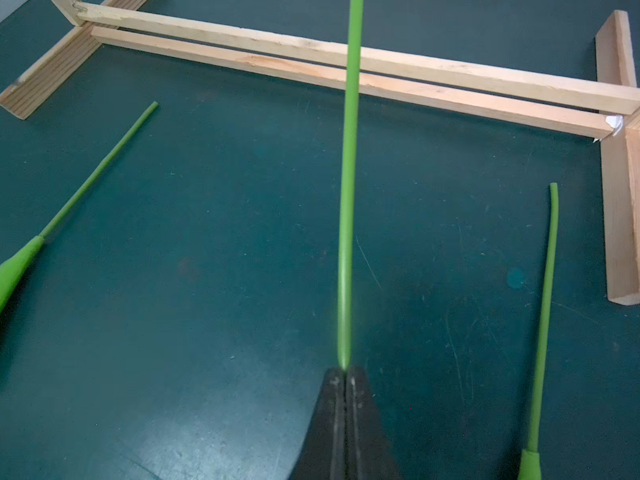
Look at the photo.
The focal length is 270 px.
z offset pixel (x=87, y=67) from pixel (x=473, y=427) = 21.1 cm
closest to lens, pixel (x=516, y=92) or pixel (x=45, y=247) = pixel (x=516, y=92)
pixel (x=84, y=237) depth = 25.7 cm
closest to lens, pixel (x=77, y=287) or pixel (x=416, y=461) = pixel (x=416, y=461)
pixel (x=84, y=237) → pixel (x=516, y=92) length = 39.6 cm
